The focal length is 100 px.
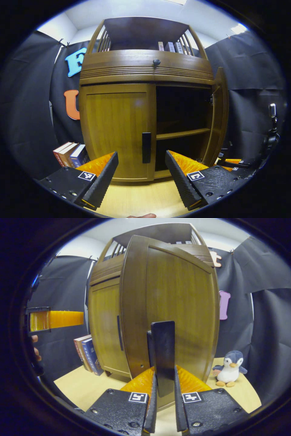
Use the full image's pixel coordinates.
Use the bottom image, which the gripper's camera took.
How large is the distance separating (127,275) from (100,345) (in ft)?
1.396

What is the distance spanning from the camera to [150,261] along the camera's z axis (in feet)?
0.458

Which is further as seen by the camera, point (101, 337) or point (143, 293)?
point (101, 337)

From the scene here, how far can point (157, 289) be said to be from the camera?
15.7cm

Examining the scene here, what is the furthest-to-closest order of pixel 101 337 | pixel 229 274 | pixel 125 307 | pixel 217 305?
pixel 229 274, pixel 101 337, pixel 217 305, pixel 125 307

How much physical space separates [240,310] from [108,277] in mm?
1047

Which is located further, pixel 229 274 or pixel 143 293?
pixel 229 274

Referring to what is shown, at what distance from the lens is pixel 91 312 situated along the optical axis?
1.408 feet

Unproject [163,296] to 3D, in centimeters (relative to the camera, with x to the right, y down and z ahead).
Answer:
(3.0, -6.1, 16.2)

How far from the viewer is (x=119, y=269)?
1.082ft

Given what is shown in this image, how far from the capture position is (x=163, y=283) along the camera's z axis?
0.159 metres

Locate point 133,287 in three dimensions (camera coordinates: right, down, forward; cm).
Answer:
(-2.1, -6.9, 14.0)

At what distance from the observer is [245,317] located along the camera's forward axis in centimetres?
53.6

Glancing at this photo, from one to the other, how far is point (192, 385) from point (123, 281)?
17.9 centimetres

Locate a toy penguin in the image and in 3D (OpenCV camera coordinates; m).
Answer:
[228,368], at (0.383, 0.230, 0.295)

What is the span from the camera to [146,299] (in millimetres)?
153

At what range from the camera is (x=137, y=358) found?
0.153 meters

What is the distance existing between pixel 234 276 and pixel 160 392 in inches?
46.16
